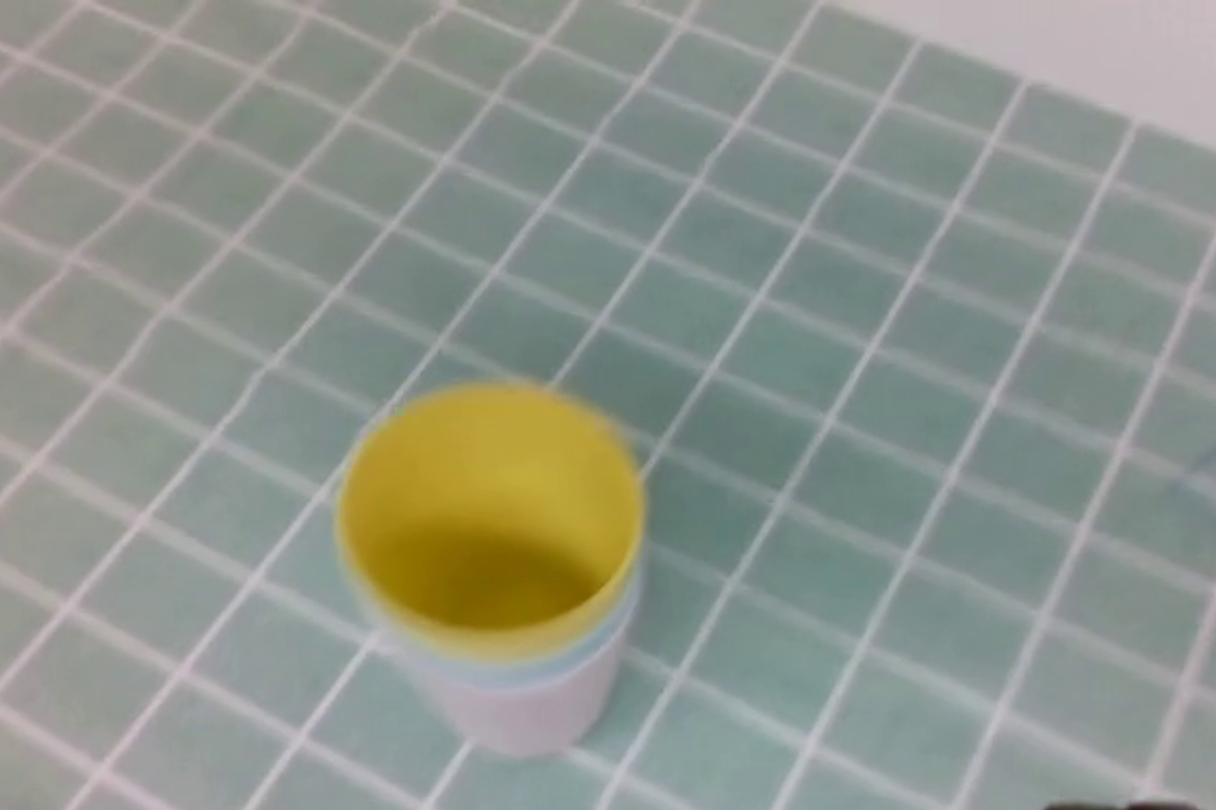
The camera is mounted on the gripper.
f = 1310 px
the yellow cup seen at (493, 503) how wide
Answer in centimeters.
7.7 cm
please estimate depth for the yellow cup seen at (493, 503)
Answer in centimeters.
37.9 cm
